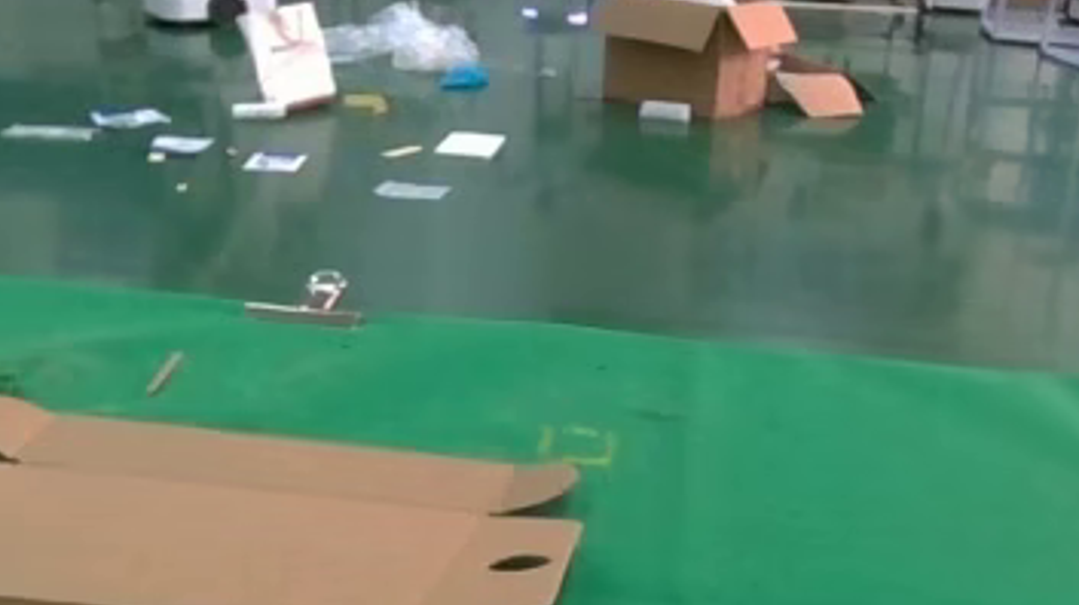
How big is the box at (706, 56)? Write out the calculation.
Actual span ≈ 55.1 cm
Opposite edges: (606, 49), (768, 61)
Span in pixels = √((768 − 606)² + (61 − 49)²) = 162 px
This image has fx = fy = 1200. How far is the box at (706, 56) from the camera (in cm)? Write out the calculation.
Distance = focal length × actual span ÷ span in pixels = 1200 × 55.1 ÷ 162 = 408.1 cm
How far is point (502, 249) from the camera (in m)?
2.87
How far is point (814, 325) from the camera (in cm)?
260.8
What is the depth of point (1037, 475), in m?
0.62
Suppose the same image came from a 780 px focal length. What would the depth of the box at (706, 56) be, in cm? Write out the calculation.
Distance = focal length × actual span ÷ span in pixels = 780 × 55.1 ÷ 162 = 265.3 cm
